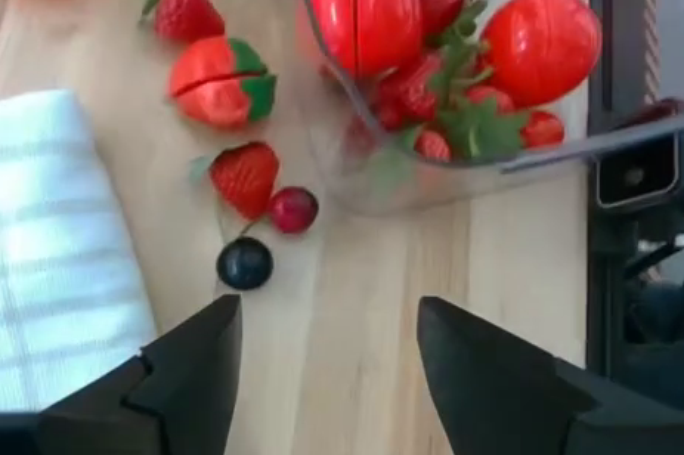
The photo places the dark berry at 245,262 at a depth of 21 cm.
